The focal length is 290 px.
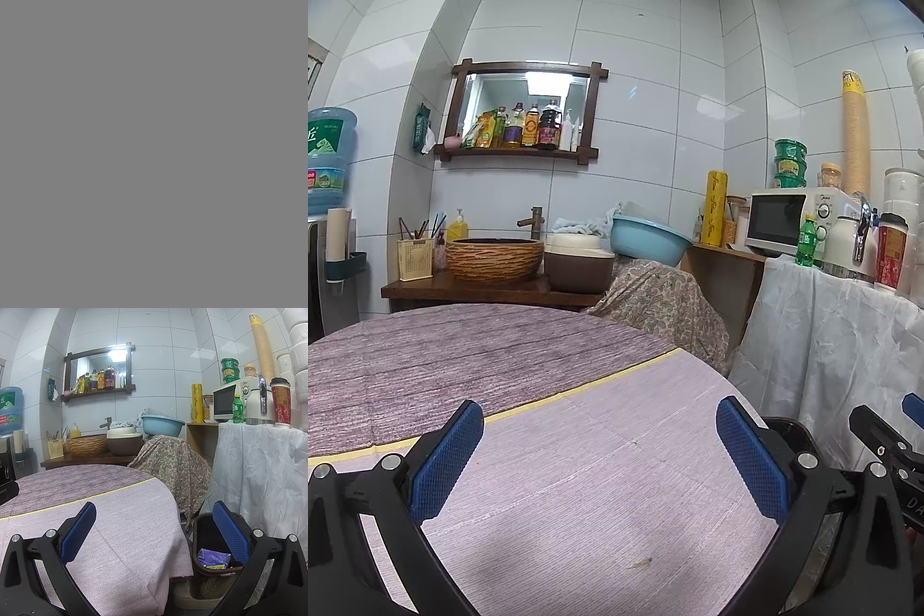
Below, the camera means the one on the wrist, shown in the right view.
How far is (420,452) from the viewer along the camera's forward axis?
6.5cm

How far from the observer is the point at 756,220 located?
104.8 cm

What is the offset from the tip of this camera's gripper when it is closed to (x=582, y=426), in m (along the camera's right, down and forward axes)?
(-0.030, 0.096, 0.182)

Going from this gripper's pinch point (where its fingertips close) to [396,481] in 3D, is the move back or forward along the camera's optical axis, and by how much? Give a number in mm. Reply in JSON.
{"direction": "back", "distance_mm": 78}

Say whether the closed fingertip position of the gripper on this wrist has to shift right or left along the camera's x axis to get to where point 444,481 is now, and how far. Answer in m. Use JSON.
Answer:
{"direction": "left", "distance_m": 0.046}

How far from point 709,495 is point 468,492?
0.22 m

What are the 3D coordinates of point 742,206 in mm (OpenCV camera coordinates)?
(563, -449, 1141)

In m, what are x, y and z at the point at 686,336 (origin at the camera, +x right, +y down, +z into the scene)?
(0.260, 0.103, 1.051)

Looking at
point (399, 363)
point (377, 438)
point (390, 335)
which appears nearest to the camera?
point (377, 438)

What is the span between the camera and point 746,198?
1.17m

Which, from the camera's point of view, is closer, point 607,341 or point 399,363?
point 399,363

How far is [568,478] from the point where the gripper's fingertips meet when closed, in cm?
16.1

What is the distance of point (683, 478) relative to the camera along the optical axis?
248mm

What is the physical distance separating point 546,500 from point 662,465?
0.402 ft

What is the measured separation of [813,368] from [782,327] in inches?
6.74

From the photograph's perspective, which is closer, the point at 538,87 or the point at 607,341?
the point at 607,341

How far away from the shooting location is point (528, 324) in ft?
1.96

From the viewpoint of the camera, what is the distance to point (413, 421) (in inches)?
9.90

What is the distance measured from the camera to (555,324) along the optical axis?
0.62 metres

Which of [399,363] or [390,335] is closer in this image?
[399,363]

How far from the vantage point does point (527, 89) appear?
108.2cm

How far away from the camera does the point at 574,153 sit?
3.806ft

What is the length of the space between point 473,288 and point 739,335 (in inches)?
43.85

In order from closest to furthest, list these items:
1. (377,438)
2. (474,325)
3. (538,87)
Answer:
1. (377,438)
2. (474,325)
3. (538,87)

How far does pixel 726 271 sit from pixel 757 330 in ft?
2.02

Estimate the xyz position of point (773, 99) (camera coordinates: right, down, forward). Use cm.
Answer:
(77.0, -100.8, 97.6)

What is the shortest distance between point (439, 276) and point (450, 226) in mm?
273
